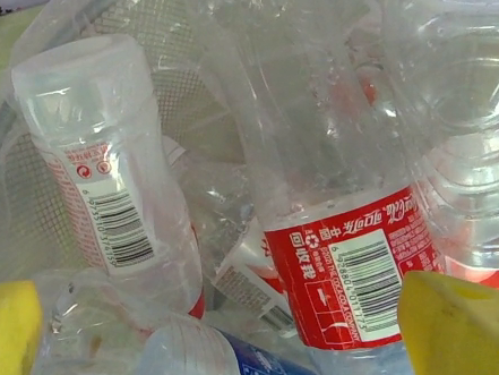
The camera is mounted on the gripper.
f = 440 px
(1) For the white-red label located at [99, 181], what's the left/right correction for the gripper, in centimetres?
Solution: left 4.5
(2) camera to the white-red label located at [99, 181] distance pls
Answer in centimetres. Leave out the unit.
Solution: 17.0
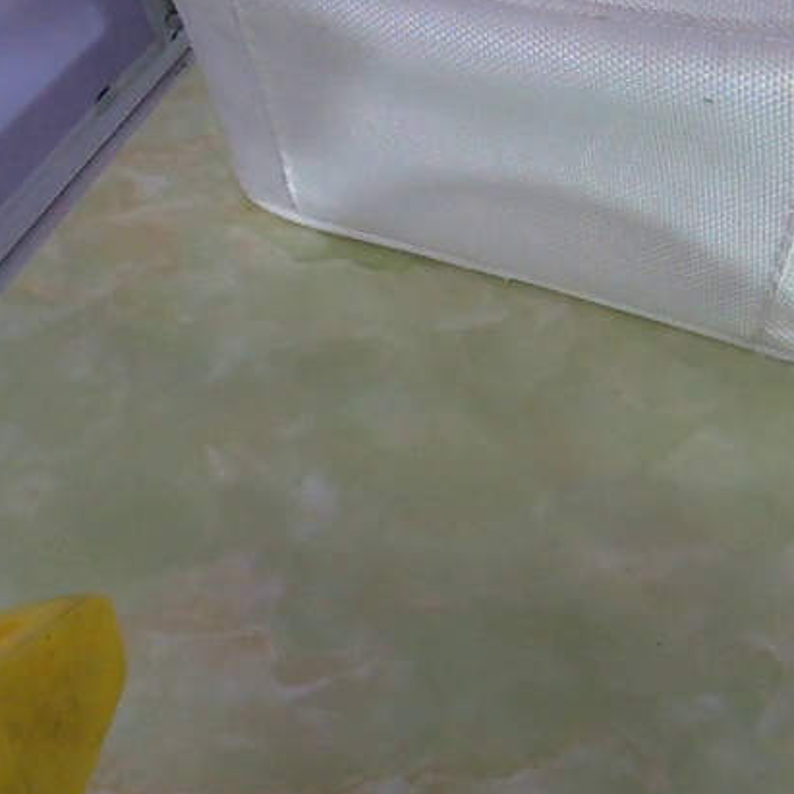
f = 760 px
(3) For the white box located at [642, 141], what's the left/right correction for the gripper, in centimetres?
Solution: right 3.3
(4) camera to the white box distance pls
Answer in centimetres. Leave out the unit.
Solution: 17.6
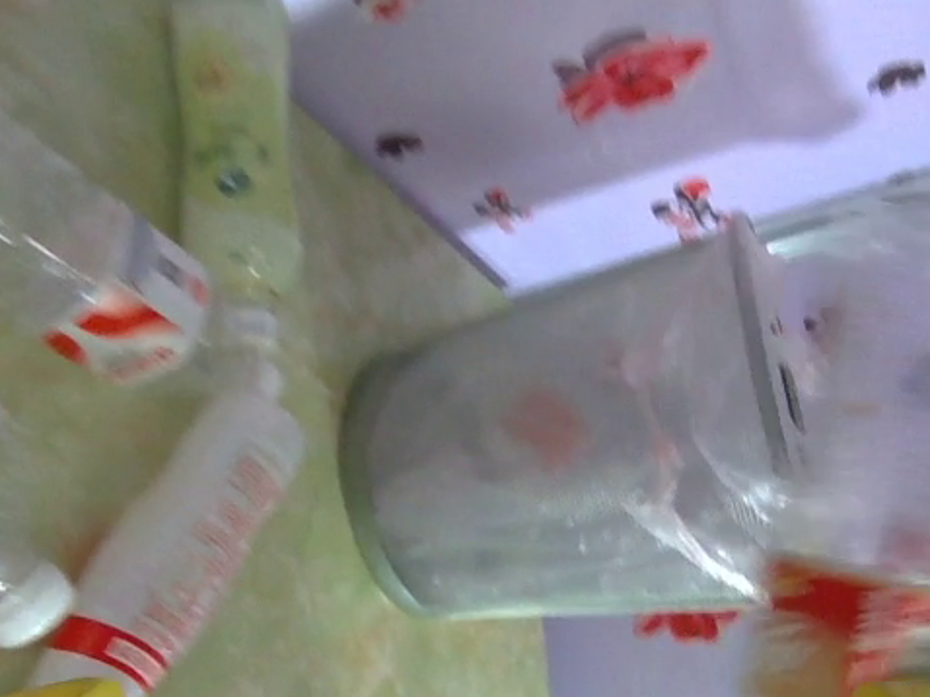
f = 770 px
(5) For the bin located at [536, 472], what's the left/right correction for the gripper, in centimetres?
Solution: right 2.8
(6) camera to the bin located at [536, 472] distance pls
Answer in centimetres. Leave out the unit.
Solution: 46.1
